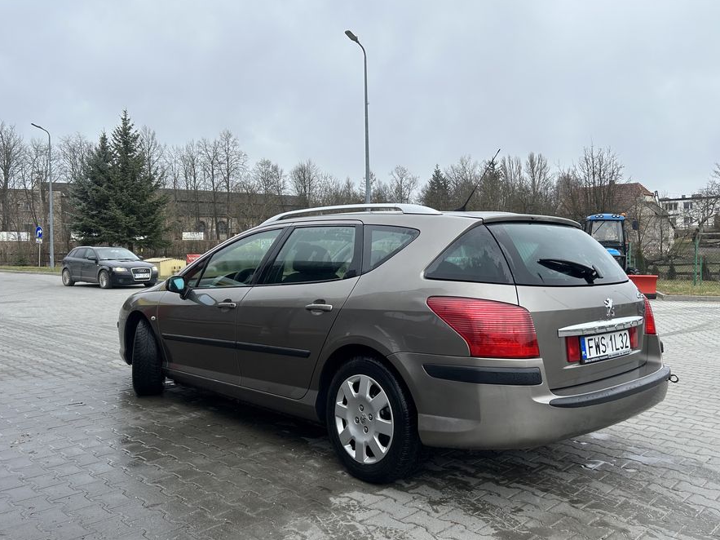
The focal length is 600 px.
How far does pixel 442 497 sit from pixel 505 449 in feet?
1.76

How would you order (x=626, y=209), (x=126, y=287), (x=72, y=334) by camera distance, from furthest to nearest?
(x=626, y=209)
(x=126, y=287)
(x=72, y=334)

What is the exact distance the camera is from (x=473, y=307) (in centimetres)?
318

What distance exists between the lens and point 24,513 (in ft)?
10.6

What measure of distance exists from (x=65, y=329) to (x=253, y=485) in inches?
337

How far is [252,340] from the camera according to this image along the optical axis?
436cm

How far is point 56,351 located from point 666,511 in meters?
7.86

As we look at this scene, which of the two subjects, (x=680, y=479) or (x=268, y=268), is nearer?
(x=680, y=479)

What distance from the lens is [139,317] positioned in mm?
5807

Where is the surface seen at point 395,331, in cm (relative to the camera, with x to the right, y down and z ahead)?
(20, 35, 340)

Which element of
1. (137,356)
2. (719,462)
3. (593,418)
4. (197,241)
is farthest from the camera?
(197,241)

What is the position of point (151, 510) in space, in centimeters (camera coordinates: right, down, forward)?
(-113, 130, 324)

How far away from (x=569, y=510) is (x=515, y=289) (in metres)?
1.24

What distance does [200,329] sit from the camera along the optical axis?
4902 mm

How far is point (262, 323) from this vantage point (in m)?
4.26

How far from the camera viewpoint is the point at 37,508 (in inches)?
129

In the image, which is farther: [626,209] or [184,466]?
[626,209]

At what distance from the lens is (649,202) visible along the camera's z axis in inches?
1561

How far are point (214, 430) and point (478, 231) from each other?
2.62 m

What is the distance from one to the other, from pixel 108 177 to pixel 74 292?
64.6ft

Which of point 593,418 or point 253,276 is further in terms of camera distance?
point 253,276

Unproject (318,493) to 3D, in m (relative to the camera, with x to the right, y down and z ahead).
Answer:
(-0.24, 1.29, 3.48)

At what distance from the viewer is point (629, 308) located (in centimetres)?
374
